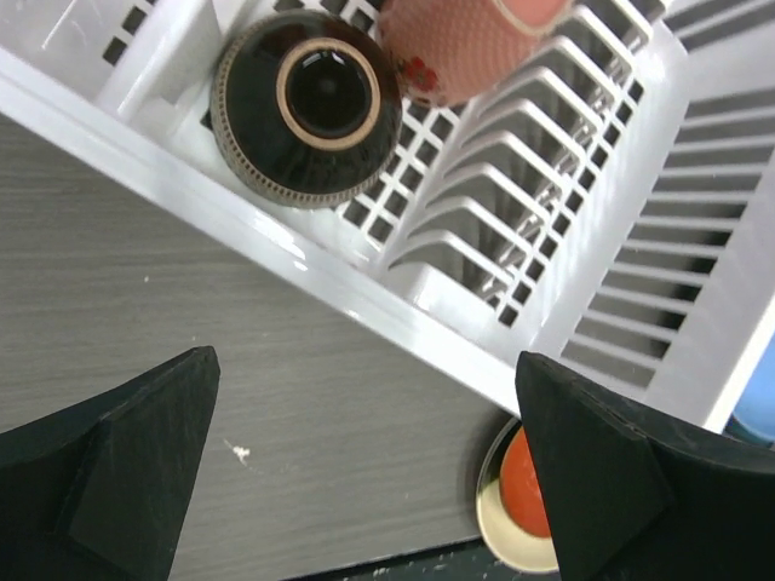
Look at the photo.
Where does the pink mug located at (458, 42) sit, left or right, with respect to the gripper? right
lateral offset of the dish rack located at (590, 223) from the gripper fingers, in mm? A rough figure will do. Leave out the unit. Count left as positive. -170
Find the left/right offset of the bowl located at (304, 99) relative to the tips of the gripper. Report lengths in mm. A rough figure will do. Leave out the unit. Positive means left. +31
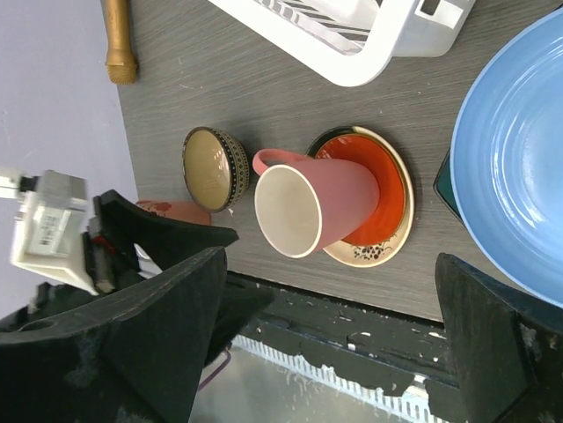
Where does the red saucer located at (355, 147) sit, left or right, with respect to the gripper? right
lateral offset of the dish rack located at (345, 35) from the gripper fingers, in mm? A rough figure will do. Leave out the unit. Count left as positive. -9
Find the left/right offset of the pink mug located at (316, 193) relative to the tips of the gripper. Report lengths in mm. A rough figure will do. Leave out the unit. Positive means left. +12
